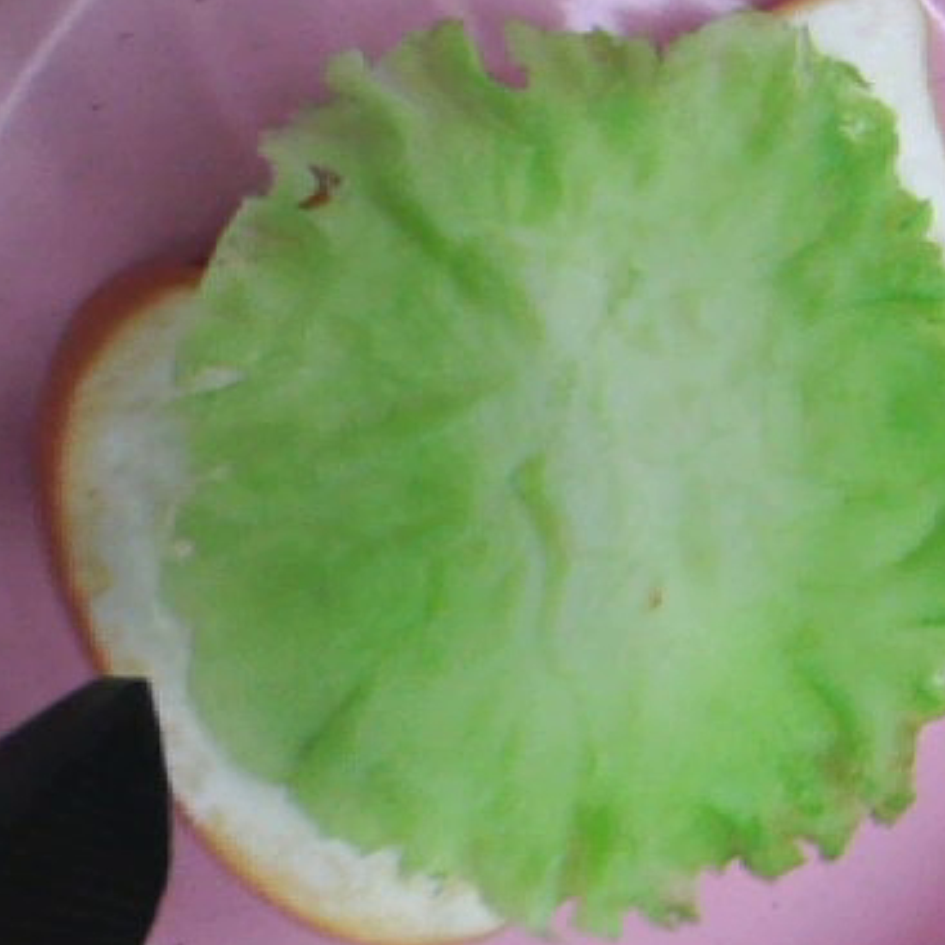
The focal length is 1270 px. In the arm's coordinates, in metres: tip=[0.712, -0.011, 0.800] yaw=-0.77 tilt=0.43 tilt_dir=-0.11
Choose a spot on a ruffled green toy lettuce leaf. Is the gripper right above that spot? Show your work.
Ruffled green toy lettuce leaf: pixel (603, 516)
Spot straight below the gripper: (507, 651)
Error right in the picture ≈ 0.012 m
Error up in the picture ≈ 0.016 m
Picture right, in the arm's axes = (cos(yaw), sin(yaw)) = (cos(-0.77), sin(-0.77)) = (0.718, -0.696)
Picture up, in the arm's axes = (-sin(yaw), cos(yaw)) = (0.696, 0.718)
Move = error right × picture right + error up × picture up = 0.012 × (0.718, -0.696) + 0.016 × (0.696, 0.718) = (0.020, 0.003) m
New position = tip + move = (0.712, -0.011) + (0.020, 0.003) = (0.732, -0.008) m
Length of the move = √(0.020² + 0.003²) = 0.02022 m
Lined up (within 0.02 m)? 0.02022 ≥ 0.02, so no
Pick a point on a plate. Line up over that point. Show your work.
Plate: pixel (57, 52)
Spot straight below the gripper: (507, 651)
Error right in the picture ≈ -0.049 m
Error up in the picture ≈ 0.071 m
Picture right, in the arm's axes = (cos(yaw), sin(yaw)) = (cos(-0.77), sin(-0.77)) = (0.718, -0.696)
Picture up, in the arm's axes = (-sin(yaw), cos(yaw)) = (0.696, 0.718)
Move = error right × picture right + error up × picture up = -0.049 × (0.718, -0.696) + 0.071 × (0.696, 0.718) = (0.014, 0.085) m
New position = tip + move = (0.712, -0.011) + (0.014, 0.085) = (0.726, 0.074) m
Length of the move = √(0.014² + 0.085²) = 0.086 m
Lined up before moving (within 0.02 m)? 0.086 ≥ 0.02, so no
